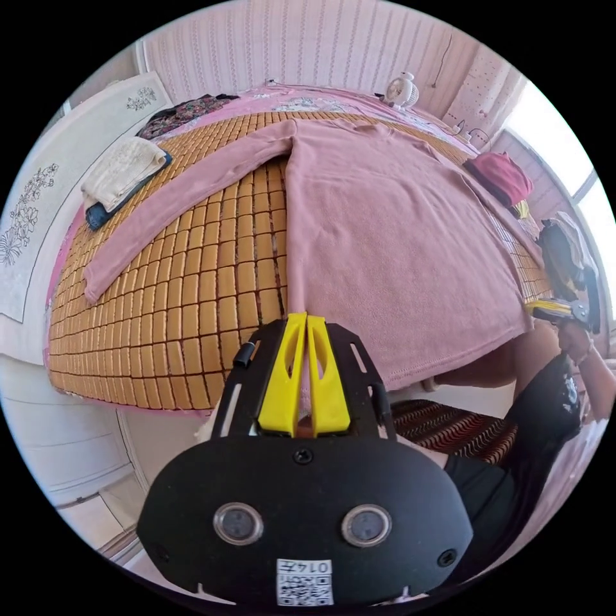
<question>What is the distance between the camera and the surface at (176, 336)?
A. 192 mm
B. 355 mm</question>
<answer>A</answer>
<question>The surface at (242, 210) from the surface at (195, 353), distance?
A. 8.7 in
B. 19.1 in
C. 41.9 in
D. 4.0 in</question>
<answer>A</answer>
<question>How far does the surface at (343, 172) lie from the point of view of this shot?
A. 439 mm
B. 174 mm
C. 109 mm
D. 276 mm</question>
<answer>D</answer>
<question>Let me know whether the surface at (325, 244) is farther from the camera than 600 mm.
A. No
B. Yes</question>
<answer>A</answer>
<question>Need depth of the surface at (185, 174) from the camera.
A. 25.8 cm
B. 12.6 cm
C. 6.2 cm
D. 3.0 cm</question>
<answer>A</answer>
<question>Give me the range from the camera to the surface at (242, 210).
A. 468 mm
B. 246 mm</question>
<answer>B</answer>
